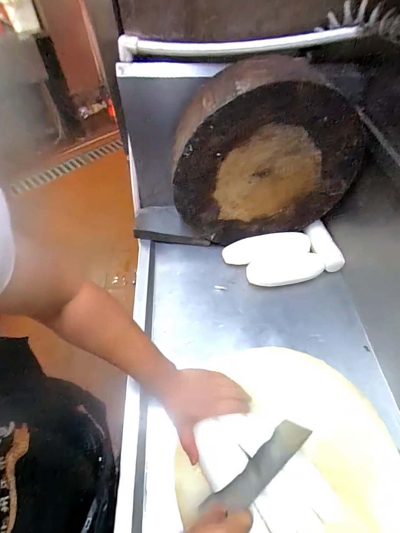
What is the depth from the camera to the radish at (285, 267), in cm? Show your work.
Opposite edges: (246, 274), (324, 264)
Physical span across the view ≈ 20.8 cm
Span in pixels = sqrt((324 - 246)^2 + (274 - 264)^2) = 79 px
Focal length ≈ 270 px
Depth = focal length * physical span / span in pixels = 270 * 20.8 / 79 = 71.1 cm
